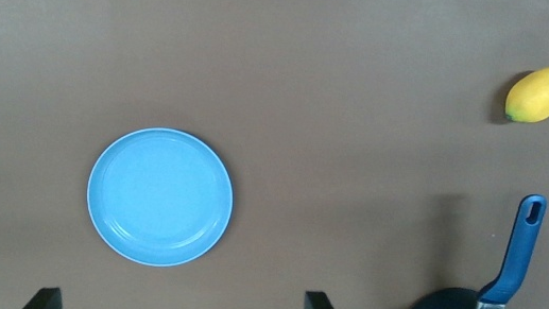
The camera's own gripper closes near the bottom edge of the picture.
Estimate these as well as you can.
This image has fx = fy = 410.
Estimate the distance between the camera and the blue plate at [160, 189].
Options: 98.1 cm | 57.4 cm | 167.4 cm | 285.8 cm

57.4 cm

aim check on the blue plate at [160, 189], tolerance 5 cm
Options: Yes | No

No

